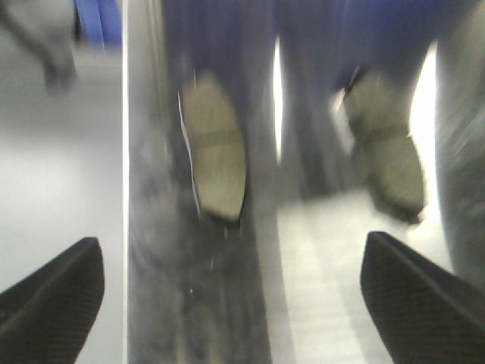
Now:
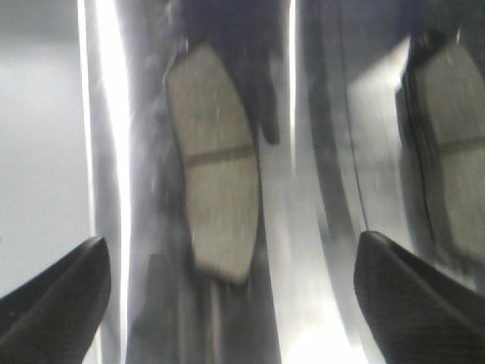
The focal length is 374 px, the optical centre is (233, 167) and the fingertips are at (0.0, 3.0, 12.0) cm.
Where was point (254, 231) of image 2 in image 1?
[243, 187]
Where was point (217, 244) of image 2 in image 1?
[216, 194]
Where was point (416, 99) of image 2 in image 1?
[352, 109]
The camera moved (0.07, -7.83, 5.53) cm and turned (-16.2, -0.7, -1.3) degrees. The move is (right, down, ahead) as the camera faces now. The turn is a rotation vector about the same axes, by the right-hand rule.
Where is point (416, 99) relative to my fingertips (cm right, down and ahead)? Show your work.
In image 1: (352, 109)
Lens distortion: small
With the camera's turn undone = (352, 109) rotated by (16.2, 0.7, 1.3) degrees = (371, -5)
Shift in y = -5 − 99 = -104 px
Pixels from centre = -5 − 167 = -172 px
Depth = (focal length × move down − pixels from centre × move ahead) / shift = (374 × (-7.83) − (-172) × 5.53) / (-104) = (-2928.42 − (-951.16)) / (-104) = -1977.26 / (-104) = 19.0 cm
Right of the camera = (x − centre x) × depth / focal length = (416 − 233) × 19.0 / 374 = 9.3 cm
Down from the camera = (y − centre y) × depth / focal length = (99 − 167) × 19.0 / 374 = -3.5 cm
Offset = (right, down, depth) − fingertips = (9.3, -3.5, 19.0) − (0.0, 3.0, 12.0) = (9.3, -6.5, 7.0) cm
Is that point where the fingertips would close? no
